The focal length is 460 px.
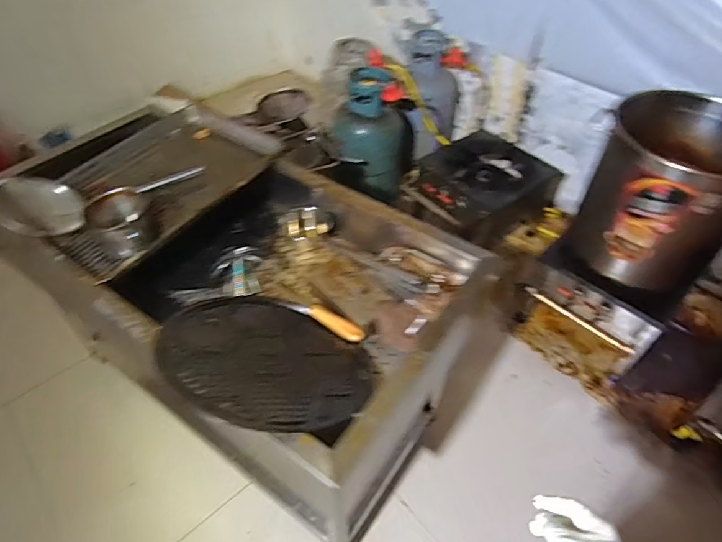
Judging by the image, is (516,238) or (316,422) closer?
(316,422)

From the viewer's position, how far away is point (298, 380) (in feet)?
2.85

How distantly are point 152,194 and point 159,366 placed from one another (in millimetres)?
492

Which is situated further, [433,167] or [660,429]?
[433,167]

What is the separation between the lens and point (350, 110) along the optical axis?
2035mm

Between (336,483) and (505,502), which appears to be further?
(505,502)

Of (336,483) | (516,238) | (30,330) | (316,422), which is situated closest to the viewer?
(336,483)

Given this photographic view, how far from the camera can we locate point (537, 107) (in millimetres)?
2363

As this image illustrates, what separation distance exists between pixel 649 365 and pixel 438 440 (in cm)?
109.4

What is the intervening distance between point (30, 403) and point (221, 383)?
1.16 meters

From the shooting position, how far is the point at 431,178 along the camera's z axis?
222.8 centimetres

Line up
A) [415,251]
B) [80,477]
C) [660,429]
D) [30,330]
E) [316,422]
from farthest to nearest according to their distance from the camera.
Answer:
[30,330]
[660,429]
[80,477]
[415,251]
[316,422]

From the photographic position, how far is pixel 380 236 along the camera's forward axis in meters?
1.24

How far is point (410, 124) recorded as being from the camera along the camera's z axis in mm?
2496

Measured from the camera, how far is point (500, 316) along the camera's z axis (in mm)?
2020

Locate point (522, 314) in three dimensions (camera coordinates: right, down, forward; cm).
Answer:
(69.6, 18.7, 199.2)

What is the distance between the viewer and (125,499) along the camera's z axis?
147.1cm

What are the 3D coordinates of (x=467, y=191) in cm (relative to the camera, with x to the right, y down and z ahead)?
(47.0, -35.1, 204.7)

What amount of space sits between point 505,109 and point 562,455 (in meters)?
1.78

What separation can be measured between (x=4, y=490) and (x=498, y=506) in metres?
1.60

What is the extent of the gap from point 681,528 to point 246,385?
5.170ft

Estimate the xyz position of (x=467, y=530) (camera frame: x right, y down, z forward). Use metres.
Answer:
(0.337, 0.815, 1.459)

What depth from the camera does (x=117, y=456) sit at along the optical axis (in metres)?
1.53
